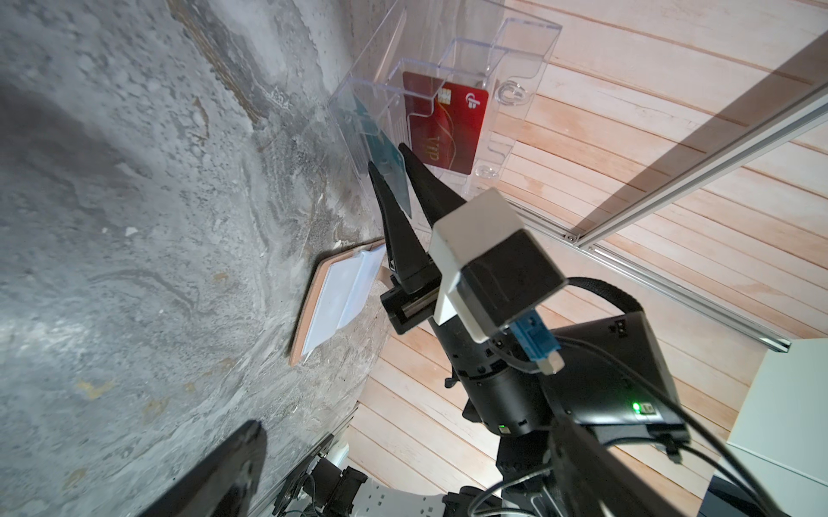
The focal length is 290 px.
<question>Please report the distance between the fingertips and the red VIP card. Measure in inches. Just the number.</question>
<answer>7.1</answer>
